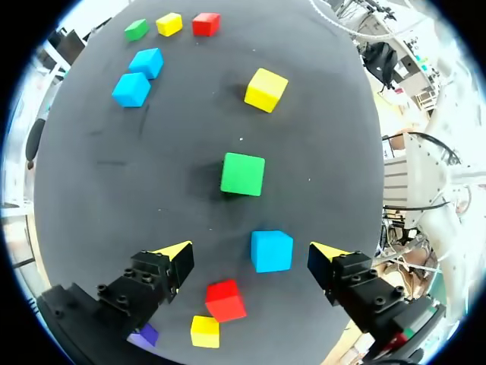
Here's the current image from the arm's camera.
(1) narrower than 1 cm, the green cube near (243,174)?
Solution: no
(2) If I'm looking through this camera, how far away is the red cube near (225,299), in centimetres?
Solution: approximately 11.2 cm
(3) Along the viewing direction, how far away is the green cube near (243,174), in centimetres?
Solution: approximately 11.9 cm
